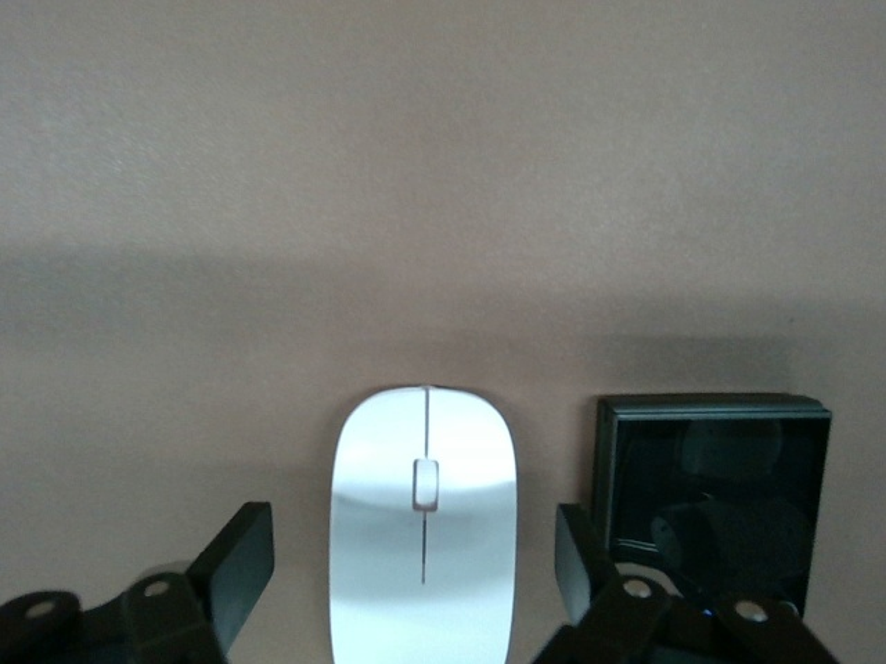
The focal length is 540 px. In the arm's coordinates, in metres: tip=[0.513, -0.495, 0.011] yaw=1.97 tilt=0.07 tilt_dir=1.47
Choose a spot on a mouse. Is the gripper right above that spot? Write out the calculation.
Mouse: pixel (422, 519)
Spot straight below the gripper: (413, 540)
Error right in the picture ≈ 0.003 m
Error up in the picture ≈ 0.011 m
Picture right, in the arm's axes = (cos(yaw), sin(yaw)) = (cos(1.97), sin(1.97)) = (-0.389, 0.921)
Picture up, in the arm's axes = (-sin(yaw), cos(yaw)) = (-0.921, -0.389)
Move = error right × picture right + error up × picture up = 0.003 × (-0.389, 0.921) + 0.011 × (-0.921, -0.389) = (-0.011, -0.002) m
Goal = tip + move = (0.513, -0.495) + (-0.011, -0.002) = (0.502, -0.497) m
Length of the move = √((-0.011)² + (-0.002)²) = 0.011 m
Lined up (within 0.02 m)? 0.011 < 0.02, so yes
